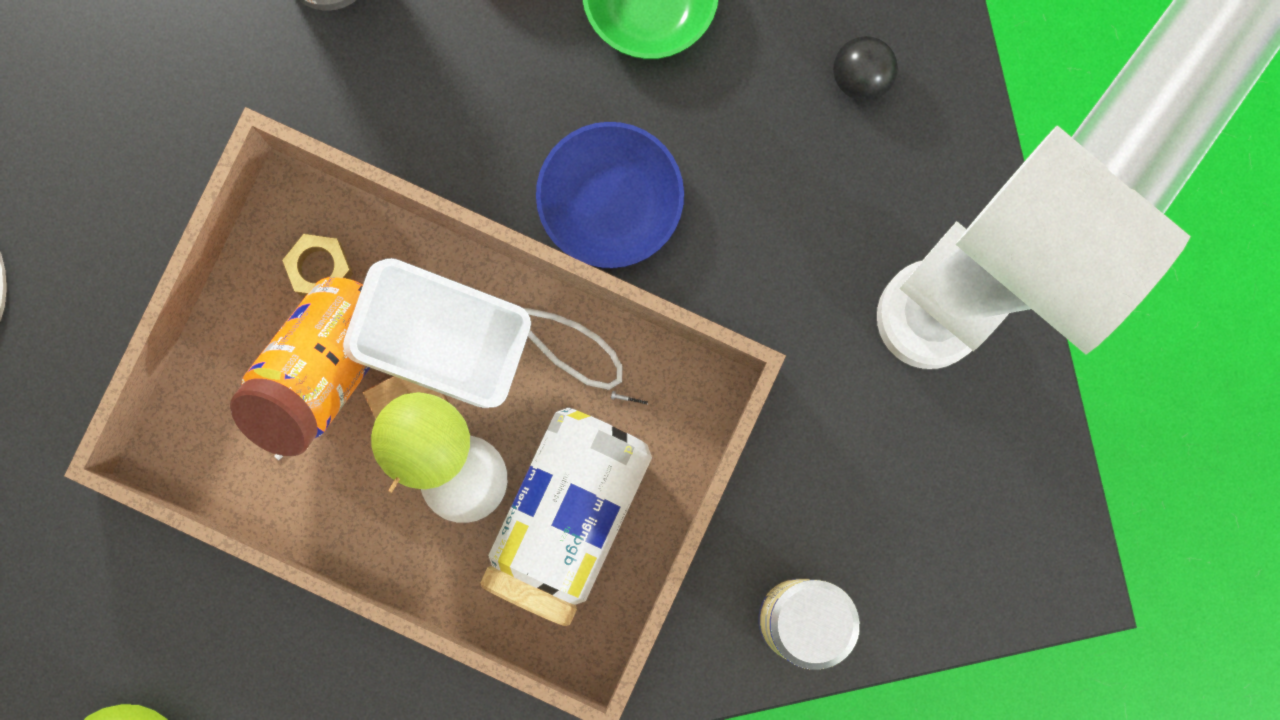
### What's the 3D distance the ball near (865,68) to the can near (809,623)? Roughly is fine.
0.4 m

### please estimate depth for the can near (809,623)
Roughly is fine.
1.2 m

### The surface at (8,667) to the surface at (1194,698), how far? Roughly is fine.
1.3 m

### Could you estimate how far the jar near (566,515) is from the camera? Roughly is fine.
1.3 m

